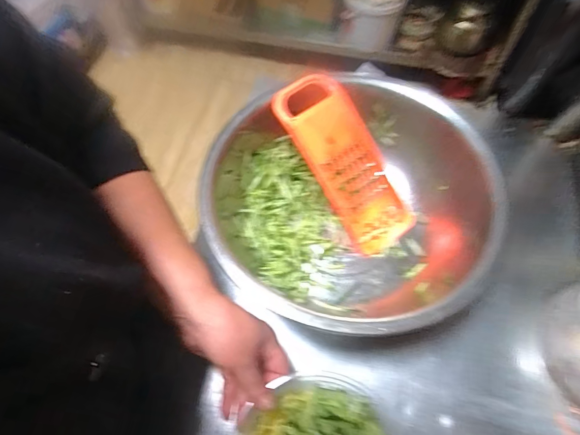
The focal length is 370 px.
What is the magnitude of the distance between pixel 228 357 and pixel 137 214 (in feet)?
0.485

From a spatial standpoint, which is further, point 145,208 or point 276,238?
point 276,238

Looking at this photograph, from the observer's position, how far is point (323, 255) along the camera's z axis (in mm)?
490

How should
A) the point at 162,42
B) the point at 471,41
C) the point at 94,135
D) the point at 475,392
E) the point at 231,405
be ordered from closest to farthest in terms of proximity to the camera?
the point at 94,135 → the point at 231,405 → the point at 475,392 → the point at 471,41 → the point at 162,42

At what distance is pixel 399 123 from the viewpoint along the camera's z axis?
0.505 meters

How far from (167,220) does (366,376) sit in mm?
279

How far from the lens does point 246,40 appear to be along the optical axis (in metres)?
1.818

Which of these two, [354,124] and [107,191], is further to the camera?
[354,124]

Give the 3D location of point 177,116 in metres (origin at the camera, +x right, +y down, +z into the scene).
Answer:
(-0.604, -0.540, 1.961)

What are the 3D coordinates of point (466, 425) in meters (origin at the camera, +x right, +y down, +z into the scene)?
(0.192, 0.227, 0.399)

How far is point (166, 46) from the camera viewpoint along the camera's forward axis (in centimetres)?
175.9

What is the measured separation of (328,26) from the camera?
1.621 m

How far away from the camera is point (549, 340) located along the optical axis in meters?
0.430

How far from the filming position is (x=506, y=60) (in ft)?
4.800

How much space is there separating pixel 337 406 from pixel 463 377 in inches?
6.78

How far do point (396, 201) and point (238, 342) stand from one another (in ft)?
0.949

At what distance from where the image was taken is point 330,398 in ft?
1.179

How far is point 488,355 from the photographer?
1.430 ft

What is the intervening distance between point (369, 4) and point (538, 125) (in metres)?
1.106

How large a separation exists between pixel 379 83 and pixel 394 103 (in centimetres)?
3.4

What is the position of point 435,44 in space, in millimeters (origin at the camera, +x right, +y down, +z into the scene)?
(629, -749, 1585)

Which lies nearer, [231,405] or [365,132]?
[231,405]

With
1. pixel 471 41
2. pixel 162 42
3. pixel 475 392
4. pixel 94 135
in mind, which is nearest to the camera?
pixel 94 135
